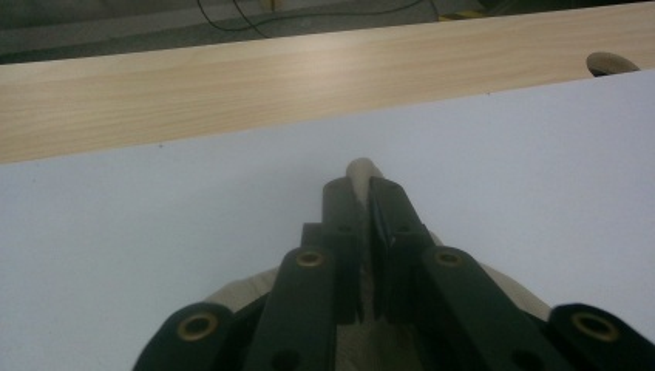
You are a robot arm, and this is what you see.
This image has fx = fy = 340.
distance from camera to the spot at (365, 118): 196mm.
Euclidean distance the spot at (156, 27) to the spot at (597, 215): 1363mm.
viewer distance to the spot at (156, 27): 1167mm.
